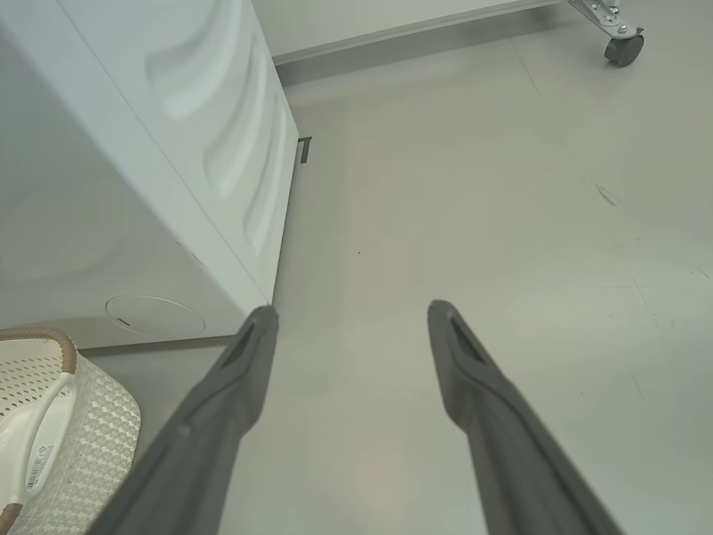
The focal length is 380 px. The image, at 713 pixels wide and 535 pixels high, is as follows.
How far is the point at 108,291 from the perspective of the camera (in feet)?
1.275

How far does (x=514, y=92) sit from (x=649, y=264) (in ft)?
1.286

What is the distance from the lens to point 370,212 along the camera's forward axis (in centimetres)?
58.1

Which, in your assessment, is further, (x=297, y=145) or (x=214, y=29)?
(x=297, y=145)

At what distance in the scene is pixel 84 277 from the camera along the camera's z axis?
1.205 ft

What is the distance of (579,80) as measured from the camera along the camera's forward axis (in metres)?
0.654

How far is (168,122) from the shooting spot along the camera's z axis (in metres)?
0.321

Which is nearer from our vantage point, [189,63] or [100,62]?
[100,62]

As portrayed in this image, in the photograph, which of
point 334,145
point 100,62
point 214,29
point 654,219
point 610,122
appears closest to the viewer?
point 100,62

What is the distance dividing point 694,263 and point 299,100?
2.396ft

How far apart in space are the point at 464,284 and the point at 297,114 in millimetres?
524

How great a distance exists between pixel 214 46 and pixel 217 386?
0.446 metres

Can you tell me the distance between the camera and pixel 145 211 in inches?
11.65

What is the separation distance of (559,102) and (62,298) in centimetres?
76.1

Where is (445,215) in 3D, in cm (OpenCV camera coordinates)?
(12.7, -7.4, 54.7)

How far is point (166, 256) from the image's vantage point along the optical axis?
1.118 feet

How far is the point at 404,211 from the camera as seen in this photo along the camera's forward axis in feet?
1.861

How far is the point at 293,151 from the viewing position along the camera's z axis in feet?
2.163

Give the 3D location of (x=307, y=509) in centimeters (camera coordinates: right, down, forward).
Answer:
(-4.8, 23.6, 37.0)

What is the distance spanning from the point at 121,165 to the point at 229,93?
21.6 cm

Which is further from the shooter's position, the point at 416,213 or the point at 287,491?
the point at 416,213

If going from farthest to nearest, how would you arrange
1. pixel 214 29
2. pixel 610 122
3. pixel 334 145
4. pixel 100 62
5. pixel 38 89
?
pixel 334 145
pixel 610 122
pixel 214 29
pixel 100 62
pixel 38 89

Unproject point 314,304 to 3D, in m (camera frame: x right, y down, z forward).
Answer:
(-0.056, 0.049, 0.508)
